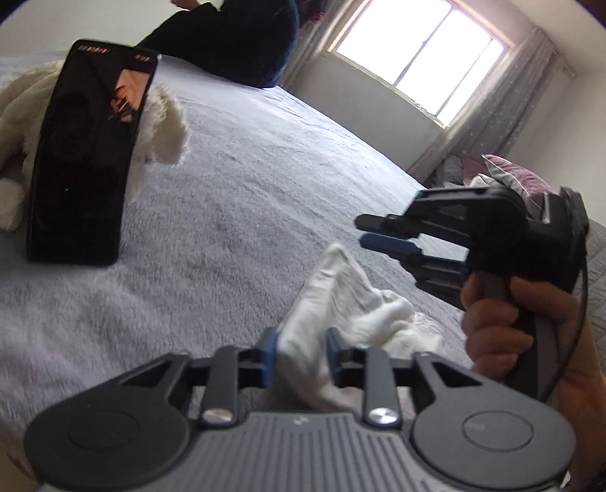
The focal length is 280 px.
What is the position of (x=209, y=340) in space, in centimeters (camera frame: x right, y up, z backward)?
(-6.0, -4.8, -17.4)

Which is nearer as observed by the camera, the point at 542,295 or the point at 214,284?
the point at 542,295

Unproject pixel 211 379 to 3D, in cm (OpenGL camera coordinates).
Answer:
(-2.6, -3.3, -7.7)

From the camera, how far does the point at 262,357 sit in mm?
101

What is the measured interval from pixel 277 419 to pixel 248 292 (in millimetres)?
171

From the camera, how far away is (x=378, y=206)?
62.5cm

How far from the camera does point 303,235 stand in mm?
335

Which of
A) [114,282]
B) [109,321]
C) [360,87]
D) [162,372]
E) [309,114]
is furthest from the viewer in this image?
[360,87]

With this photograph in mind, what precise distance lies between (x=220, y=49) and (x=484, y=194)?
1.18 meters

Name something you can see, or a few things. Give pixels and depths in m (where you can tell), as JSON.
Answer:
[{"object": "tall black case", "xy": [83, 170], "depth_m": 0.141}, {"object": "window", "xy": [417, 57]}, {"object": "small crumpled white garment", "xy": [341, 295]}, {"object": "grey fleece bed cover", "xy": [246, 189], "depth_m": 0.341}]

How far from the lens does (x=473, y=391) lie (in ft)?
0.21

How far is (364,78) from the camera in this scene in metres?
2.13

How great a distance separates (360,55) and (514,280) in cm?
283.6

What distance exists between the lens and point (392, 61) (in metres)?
2.07

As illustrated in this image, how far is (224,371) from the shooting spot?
0.265 feet

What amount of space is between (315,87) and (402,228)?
8.537ft

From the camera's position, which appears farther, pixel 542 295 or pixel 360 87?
pixel 360 87

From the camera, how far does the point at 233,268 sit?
0.776ft
